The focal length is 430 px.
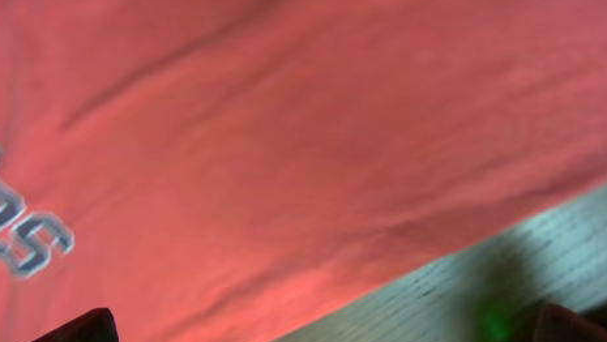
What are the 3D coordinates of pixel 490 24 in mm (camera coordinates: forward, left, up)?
(175, -78, 61)

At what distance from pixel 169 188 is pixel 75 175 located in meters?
0.056

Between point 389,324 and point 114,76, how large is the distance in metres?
0.205

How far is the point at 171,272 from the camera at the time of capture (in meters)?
0.265

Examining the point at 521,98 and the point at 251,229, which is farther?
the point at 251,229

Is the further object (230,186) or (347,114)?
(230,186)

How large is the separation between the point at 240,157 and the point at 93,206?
100 millimetres

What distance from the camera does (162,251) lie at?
26.0cm

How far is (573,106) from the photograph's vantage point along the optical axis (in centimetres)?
18.1

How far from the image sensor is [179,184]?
0.238 meters

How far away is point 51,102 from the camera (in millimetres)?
232

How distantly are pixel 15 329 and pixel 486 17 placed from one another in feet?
1.207

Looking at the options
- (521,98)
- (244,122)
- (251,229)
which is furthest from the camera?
(251,229)

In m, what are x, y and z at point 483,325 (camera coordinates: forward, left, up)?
(0.236, -0.104, -0.089)

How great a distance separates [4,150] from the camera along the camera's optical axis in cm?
25.0

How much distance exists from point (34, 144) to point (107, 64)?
71 millimetres

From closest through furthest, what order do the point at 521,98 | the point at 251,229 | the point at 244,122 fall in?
the point at 521,98 → the point at 244,122 → the point at 251,229

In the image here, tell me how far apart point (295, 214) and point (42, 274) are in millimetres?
185

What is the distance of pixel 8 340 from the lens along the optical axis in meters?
0.321

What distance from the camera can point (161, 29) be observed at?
20.4cm

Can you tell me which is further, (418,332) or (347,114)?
(418,332)

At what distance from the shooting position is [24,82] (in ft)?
0.756

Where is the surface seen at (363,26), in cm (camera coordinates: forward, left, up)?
(18.6, -2.6, 6.3)
